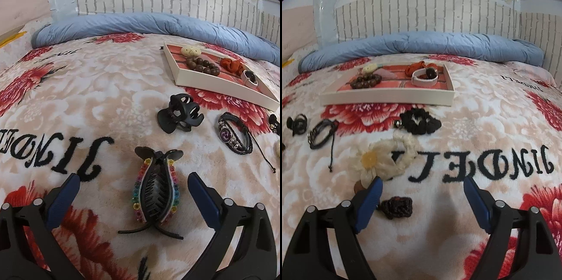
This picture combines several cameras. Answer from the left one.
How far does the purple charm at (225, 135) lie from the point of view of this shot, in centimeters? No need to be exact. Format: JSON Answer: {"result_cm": 15}
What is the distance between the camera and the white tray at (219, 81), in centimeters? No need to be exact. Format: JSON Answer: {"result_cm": 20}
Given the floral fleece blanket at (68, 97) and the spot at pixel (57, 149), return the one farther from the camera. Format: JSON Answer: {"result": "floral fleece blanket at (68, 97)"}
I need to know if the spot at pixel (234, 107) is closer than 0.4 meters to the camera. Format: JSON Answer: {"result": true}
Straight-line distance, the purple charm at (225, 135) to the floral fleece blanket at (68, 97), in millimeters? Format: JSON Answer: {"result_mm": 249}
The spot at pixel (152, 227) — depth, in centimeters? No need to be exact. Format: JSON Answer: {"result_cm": 10}
